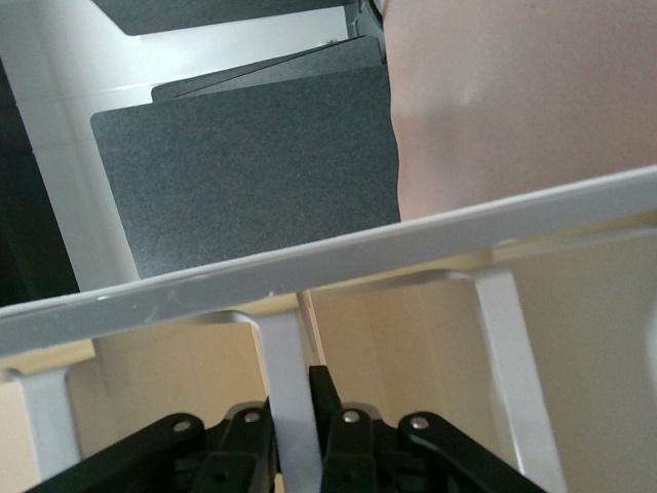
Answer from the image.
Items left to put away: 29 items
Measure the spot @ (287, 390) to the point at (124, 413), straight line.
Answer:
Around 62 millimeters
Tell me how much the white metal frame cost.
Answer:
Can't tell from the photo
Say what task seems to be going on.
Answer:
Unclear, perhaps reaching toward a white rack
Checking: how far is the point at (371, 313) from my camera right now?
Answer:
Around 197 millimeters
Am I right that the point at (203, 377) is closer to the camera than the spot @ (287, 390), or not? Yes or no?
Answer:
No
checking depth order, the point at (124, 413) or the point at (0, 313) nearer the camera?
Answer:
The point at (0, 313)
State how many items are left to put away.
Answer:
There are 29 items left to put away.
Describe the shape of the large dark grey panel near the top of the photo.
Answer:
It is a flat, roughly rectangular panel with a rounded corner.
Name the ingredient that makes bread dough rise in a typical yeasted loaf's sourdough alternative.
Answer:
Sourdough starter
